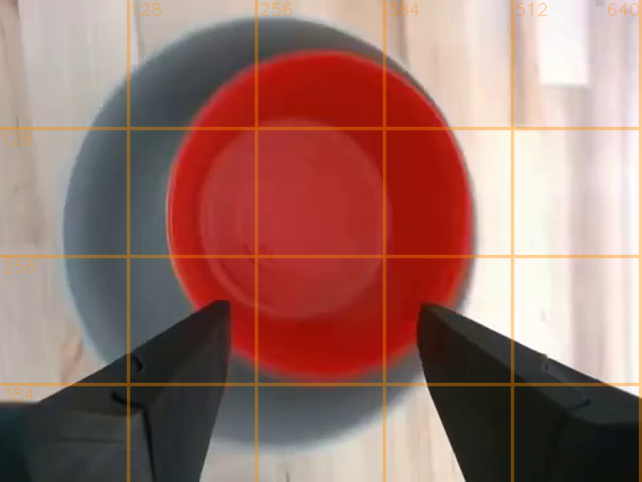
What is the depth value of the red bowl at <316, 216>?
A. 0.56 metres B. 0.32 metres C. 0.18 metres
C
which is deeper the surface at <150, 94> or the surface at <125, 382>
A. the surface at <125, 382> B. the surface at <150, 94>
B
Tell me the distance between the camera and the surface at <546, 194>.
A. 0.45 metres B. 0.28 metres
B
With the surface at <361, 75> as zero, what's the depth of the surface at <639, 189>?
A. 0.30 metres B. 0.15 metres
B
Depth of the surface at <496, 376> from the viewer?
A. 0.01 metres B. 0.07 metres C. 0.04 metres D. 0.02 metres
B
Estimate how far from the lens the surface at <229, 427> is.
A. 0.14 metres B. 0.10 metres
A
